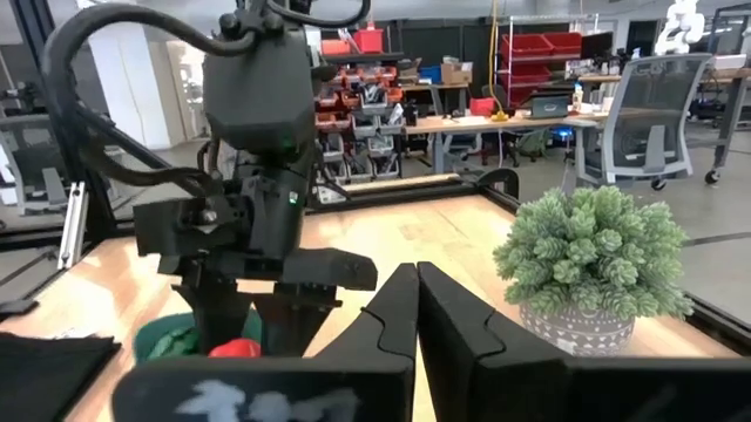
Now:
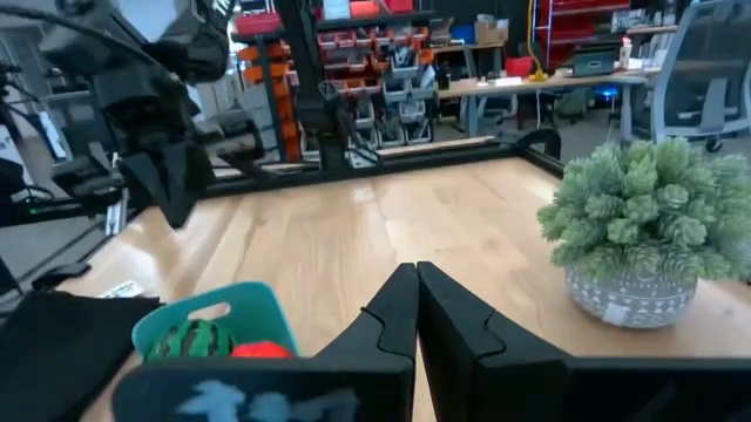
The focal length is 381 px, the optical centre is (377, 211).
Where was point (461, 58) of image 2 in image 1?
[428, 96]
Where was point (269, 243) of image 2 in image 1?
hidden
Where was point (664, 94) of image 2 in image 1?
[612, 137]
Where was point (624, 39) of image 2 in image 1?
[576, 85]
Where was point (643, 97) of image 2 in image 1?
[595, 139]
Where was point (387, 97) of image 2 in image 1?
[357, 132]
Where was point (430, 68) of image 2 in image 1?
[398, 105]
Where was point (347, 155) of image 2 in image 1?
[315, 190]
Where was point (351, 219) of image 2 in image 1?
hidden
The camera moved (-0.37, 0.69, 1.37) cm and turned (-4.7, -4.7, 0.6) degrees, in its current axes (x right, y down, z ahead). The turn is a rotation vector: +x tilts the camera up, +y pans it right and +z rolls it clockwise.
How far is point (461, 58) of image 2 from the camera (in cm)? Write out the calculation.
Match in image 1: (428, 96)
Lens distortion: small
With the camera's turn undone = (428, 96) rotated by (4.7, 4.7, -0.6) degrees = (461, 58)
Parallax in x = 461 - 461 = 0 px, too small to triangulate
Depth ≈ 342.4 cm
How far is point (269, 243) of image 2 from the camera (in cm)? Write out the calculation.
Match in image 1: hidden, so can't triangulate
Depth ≈ 50.5 cm
